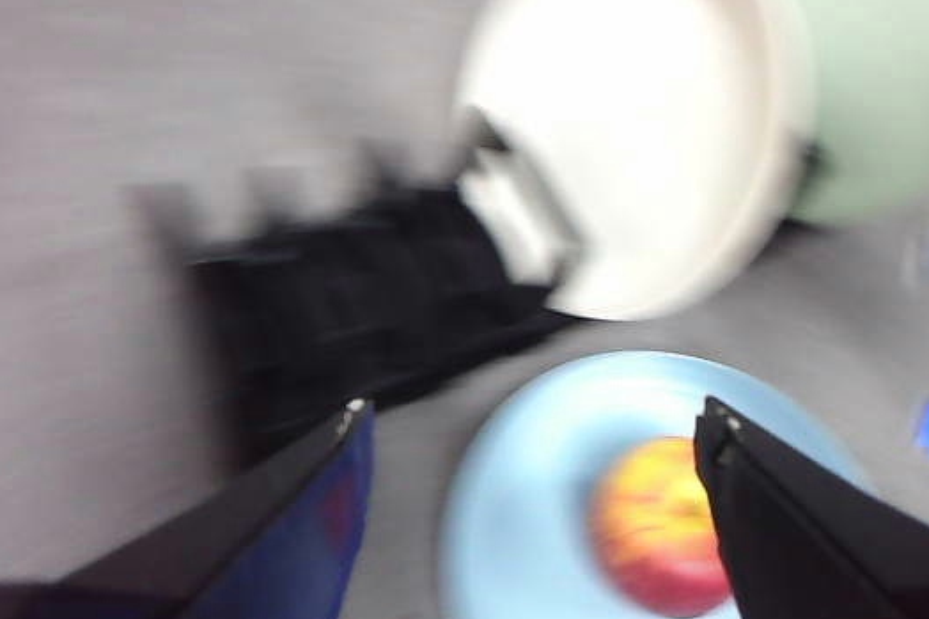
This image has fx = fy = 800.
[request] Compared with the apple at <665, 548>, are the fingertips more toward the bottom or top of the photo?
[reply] top
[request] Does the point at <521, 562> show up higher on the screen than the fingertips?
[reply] no
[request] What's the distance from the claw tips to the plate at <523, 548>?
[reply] approximately 25.6 cm
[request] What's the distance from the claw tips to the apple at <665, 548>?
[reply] approximately 4.9 cm
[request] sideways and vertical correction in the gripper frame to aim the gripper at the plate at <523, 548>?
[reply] left by 0.6 cm, down by 17.9 cm
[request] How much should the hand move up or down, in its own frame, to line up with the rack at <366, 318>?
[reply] down by 9.8 cm
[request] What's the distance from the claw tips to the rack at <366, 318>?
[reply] approximately 29.0 cm
